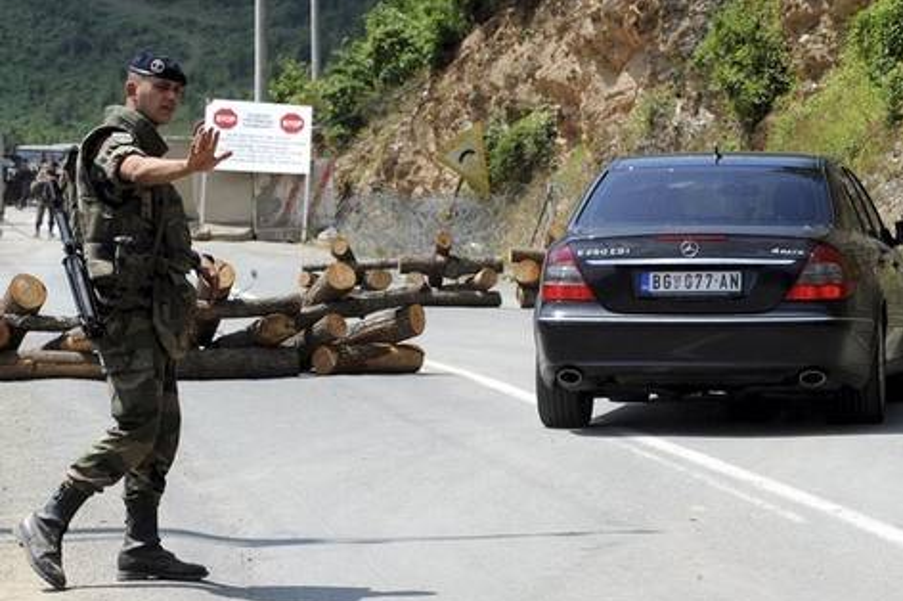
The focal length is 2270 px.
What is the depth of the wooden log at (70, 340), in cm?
1667.2
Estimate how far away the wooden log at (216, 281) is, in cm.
1728.1
